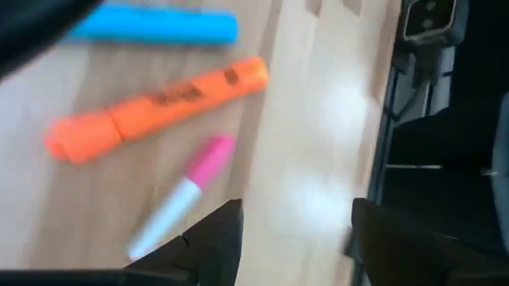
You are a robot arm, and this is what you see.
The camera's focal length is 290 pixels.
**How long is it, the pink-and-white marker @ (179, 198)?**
Around 9.5cm

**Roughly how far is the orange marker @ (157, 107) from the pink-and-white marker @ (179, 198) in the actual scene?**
Around 5.5cm

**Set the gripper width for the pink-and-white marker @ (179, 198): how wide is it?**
Around 1.5cm

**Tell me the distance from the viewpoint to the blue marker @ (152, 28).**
Around 15.0cm

